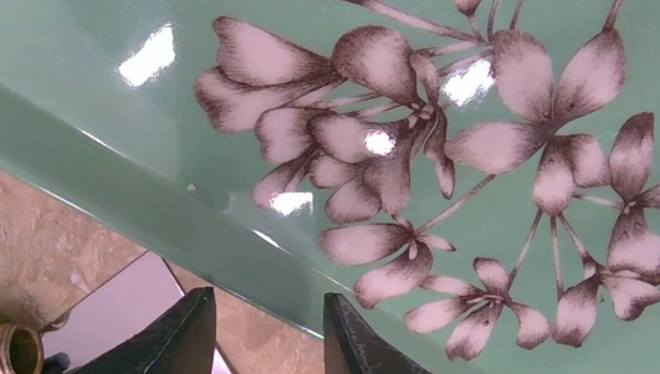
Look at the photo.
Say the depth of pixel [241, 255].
Approx. 15.8 centimeters.
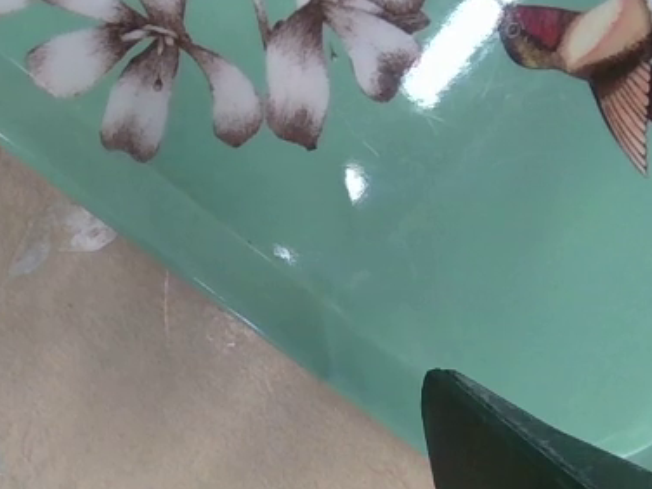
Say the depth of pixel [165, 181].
Approx. 16.9 centimeters.
